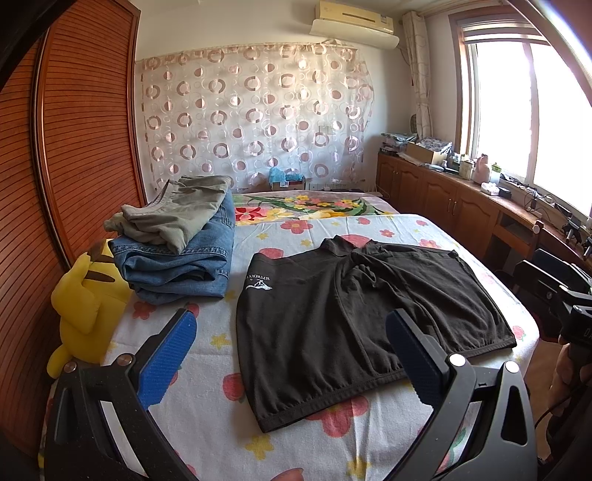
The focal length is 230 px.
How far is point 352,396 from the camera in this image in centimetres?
18.1

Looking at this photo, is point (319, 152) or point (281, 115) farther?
point (319, 152)

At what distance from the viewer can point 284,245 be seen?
42.8 centimetres

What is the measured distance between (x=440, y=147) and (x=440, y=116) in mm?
376

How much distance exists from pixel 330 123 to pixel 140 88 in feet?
5.96

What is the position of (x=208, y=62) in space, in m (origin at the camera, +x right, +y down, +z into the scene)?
(-0.710, -1.616, 1.372)

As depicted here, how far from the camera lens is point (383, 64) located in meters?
1.55

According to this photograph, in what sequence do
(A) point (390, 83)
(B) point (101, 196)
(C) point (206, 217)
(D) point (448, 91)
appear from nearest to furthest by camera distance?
(C) point (206, 217)
(B) point (101, 196)
(D) point (448, 91)
(A) point (390, 83)

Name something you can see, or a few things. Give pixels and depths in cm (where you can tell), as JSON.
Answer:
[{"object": "flowered bed sheet", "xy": [207, 437], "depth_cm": 14.7}, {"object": "wooden wardrobe", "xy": [81, 137]}, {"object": "yellow plush toy", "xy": [85, 300]}]

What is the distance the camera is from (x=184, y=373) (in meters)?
0.20

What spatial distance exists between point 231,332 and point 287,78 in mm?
2058

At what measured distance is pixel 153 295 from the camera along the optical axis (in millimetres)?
268

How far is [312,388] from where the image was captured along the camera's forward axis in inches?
7.46

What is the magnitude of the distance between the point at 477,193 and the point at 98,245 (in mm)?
1823

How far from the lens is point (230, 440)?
14.7 cm

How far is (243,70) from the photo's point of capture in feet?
4.83

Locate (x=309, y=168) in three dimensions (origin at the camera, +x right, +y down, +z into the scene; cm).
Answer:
(17.7, -76.6, 203.5)

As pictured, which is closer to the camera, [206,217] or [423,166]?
[206,217]
